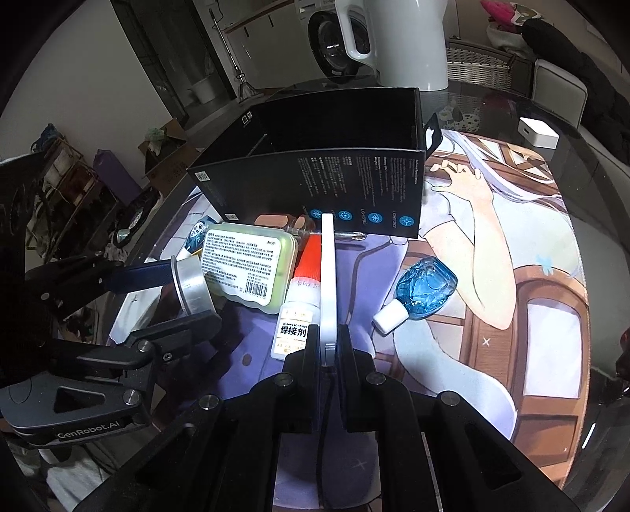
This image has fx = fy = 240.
[request] Give me the difference in range between pixel (199, 124) and the worktop at (492, 299), the first being farther. Roughly is fine.
[reply] 166 centimetres
[request] i need the depth for the blue bottle at (423, 290)
Roughly is fine.
[reply] 13 centimetres
[request] Tell me the distance between the camera and the white glue bottle at (301, 303). Roughly is fine.
[reply] 14 centimetres
[request] What's the camera depth reading for pixel (343, 87)? Roughly is fine.
[reply] 38 centimetres
[request] I want to know how far the white glue bottle at (301, 303) is from the worktop at (492, 299). Roughly is fine.
[reply] 12 centimetres
